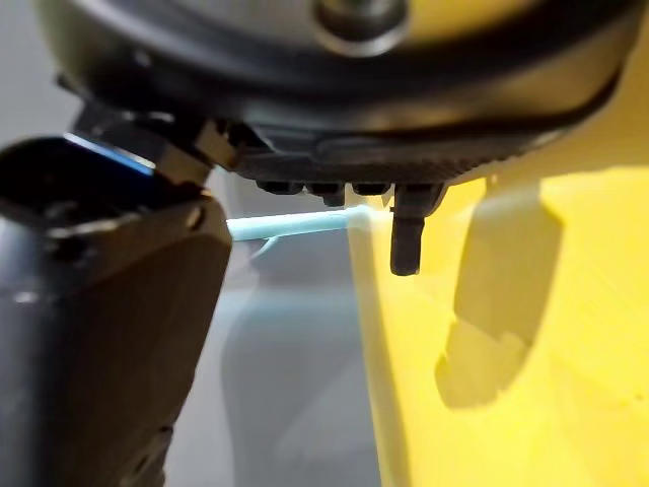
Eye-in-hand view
How much distance separates the camera from the spot at (447, 450)? Answer in a sentence.

It's 0.135 m away.

How much distance separates the camera from the spot at (562, 424)? Answer in a sentence.

It's 0.081 m away.

How much distance separates the camera from the spot at (359, 71)? Answer in a sentence.

It's 0.045 m away.

How much distance separates the camera from the spot at (617, 442)? Answer in a sentence.

It's 0.068 m away.

